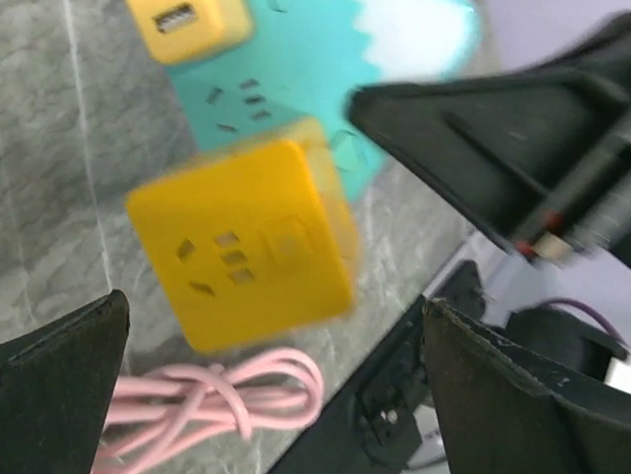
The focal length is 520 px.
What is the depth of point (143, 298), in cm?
28.9
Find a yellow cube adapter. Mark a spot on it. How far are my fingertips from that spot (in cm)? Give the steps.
Where the fingertips would meet: pixel (273, 309), depth ≈ 14.9 cm
Yellow cube adapter: pixel (247, 232), depth ≈ 15.5 cm
Ahead = object depth - fingertip depth = 15.5 - 14.9 = 0.6 cm
Right of the fingertips ≈ -0.8 cm
Down from the fingertips ≈ -2.2 cm
Straight-line distance = sqrt(ahead^2 + right^2 + down^2) = sqrt(0.6^2 + (-0.8)^2 + (-2.2)^2) = 2.4 cm
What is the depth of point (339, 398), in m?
0.406
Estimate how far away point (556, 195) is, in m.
0.177
